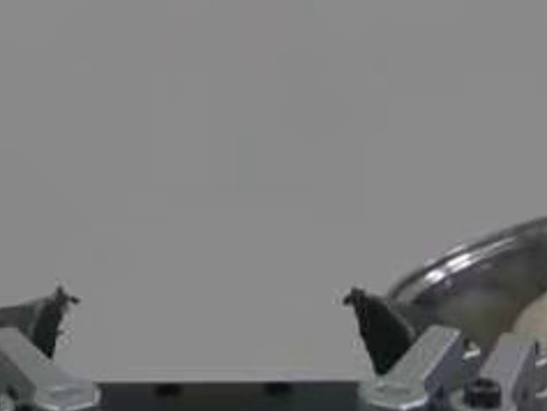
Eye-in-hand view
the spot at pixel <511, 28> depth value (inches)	27.0
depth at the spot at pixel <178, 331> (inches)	27.1
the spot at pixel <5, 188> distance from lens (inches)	25.4
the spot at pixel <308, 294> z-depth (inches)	27.6
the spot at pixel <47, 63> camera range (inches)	25.0
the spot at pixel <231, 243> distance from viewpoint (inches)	26.9
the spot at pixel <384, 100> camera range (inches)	26.8
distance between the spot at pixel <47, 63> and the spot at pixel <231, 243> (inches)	8.9
